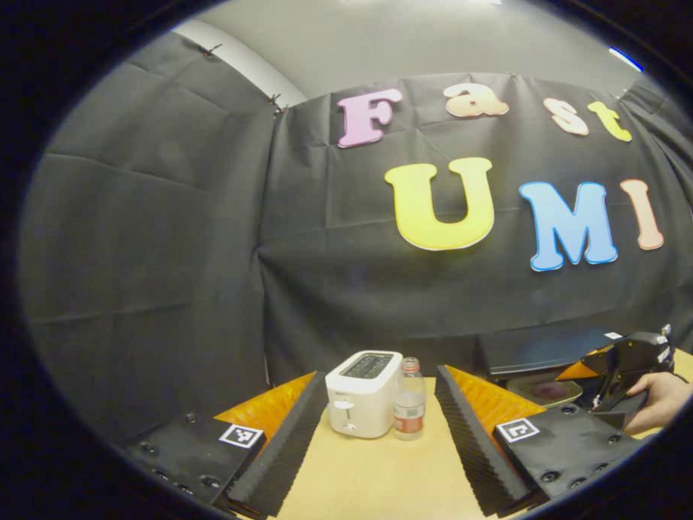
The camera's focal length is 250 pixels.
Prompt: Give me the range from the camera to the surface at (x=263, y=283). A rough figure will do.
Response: The camera is 86 centimeters from the surface at (x=263, y=283).

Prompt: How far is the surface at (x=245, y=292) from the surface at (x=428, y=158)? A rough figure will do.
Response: About 82 centimeters.

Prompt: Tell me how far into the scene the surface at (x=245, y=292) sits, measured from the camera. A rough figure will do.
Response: 78 centimeters.

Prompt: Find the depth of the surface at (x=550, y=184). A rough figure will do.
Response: The camera is 56 centimeters from the surface at (x=550, y=184).

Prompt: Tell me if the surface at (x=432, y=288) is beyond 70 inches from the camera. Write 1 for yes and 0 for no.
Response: 0

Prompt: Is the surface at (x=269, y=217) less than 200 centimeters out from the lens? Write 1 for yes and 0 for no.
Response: 1

